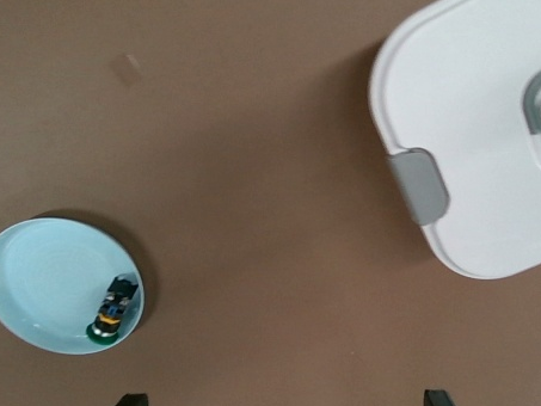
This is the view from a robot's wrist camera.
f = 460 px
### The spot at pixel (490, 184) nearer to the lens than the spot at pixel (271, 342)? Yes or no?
yes

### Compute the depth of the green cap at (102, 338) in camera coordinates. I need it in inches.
22.6 inches

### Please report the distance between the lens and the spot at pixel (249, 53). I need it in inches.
19.0 inches

